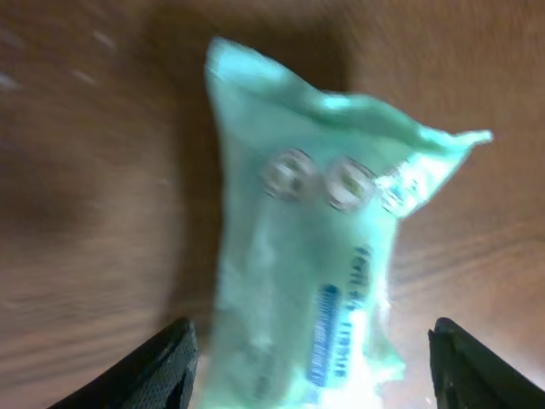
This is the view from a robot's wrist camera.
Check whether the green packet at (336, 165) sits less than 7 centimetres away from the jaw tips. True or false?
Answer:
true
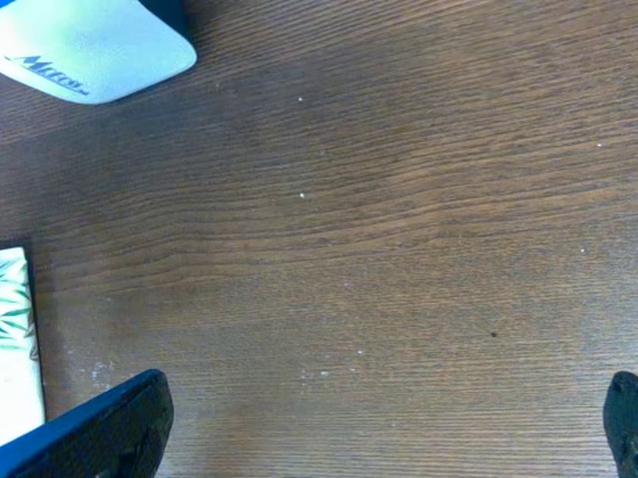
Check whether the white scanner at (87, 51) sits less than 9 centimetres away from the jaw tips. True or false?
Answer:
false
